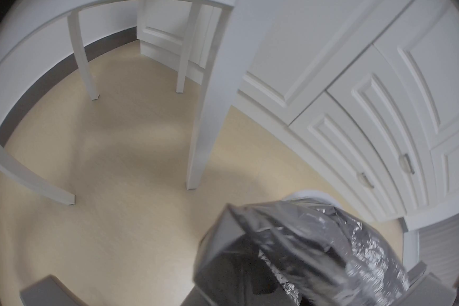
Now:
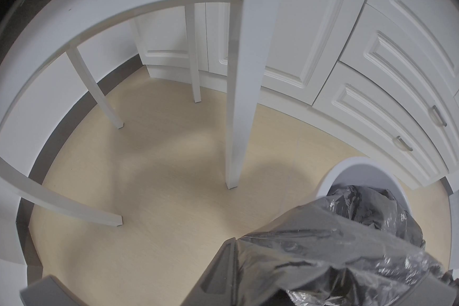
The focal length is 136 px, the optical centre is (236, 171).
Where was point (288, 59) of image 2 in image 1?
[278, 76]
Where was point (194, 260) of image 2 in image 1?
[140, 255]
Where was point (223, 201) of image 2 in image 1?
[180, 200]
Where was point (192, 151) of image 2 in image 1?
[159, 143]
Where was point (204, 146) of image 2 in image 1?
[172, 140]
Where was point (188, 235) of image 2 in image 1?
[138, 229]
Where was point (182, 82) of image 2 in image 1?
[170, 67]
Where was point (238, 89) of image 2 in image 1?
[206, 100]
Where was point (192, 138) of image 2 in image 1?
[163, 129]
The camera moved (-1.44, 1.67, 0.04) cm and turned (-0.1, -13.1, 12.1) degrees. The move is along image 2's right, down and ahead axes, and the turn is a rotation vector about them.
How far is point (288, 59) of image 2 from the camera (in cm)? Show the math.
Same point in image 1: (278, 76)
Lens distortion: too large to triangulate
Estimated depth ≈ 31.5 cm
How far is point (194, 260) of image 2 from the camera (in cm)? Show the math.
Same point in image 1: (140, 255)
Lens distortion: too large to triangulate
Estimated depth ≈ 27.6 cm
